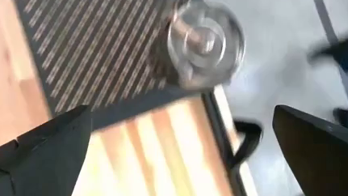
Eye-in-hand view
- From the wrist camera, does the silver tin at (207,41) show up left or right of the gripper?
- Right
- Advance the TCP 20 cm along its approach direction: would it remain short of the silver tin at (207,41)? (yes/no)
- No
